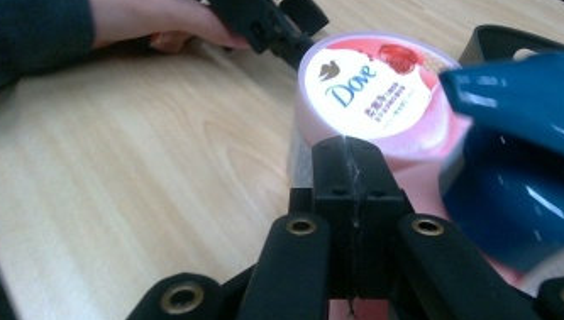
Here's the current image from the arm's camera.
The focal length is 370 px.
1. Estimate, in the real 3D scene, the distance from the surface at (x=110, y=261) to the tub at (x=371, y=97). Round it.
0.15 m
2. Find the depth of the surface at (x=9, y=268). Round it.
0.18 m
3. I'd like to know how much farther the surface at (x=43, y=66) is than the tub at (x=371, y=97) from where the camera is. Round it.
0.08 m
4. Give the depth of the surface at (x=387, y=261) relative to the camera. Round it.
0.08 m
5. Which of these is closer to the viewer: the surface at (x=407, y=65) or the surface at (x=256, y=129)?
the surface at (x=407, y=65)
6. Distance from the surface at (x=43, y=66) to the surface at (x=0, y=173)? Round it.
0.08 m
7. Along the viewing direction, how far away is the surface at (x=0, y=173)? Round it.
0.21 m
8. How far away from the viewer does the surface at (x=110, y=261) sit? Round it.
0.18 m
